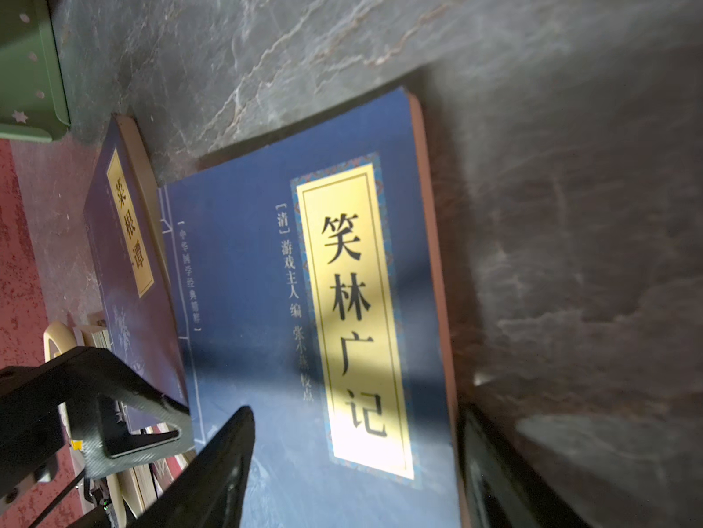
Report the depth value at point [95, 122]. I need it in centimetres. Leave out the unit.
24.1

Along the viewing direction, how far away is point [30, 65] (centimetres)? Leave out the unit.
25.4

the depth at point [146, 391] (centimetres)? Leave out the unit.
16.1

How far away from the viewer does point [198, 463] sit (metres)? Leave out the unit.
0.070

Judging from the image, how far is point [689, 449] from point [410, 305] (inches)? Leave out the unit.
2.6

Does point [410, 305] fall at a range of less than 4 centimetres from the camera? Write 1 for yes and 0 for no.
0

